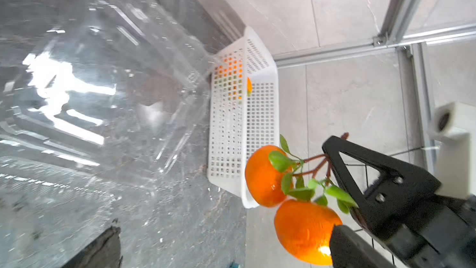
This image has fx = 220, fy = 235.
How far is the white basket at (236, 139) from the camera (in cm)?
41.2
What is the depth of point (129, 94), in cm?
30.5
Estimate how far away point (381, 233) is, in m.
0.17
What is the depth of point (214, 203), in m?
0.50
